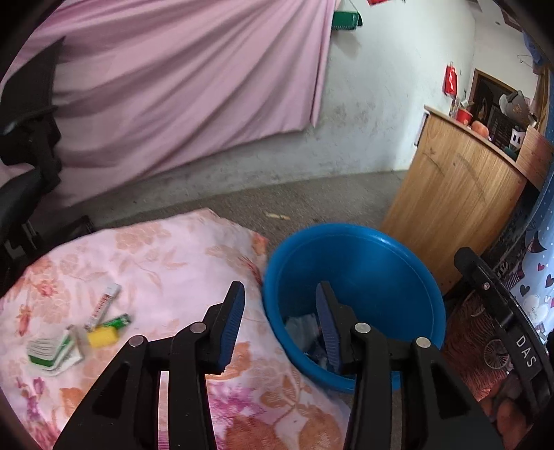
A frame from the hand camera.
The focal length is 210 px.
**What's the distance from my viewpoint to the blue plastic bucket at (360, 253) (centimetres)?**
34.2 centimetres

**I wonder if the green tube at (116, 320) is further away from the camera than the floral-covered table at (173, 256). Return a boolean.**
False

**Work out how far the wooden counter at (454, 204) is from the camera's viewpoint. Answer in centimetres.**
48.0 centimetres

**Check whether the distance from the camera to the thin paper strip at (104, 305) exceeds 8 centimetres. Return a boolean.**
True

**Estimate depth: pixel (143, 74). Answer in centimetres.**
49.4 centimetres

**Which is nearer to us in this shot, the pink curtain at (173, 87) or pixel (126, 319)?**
Pixel (126, 319)

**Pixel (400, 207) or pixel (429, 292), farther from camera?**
Pixel (400, 207)

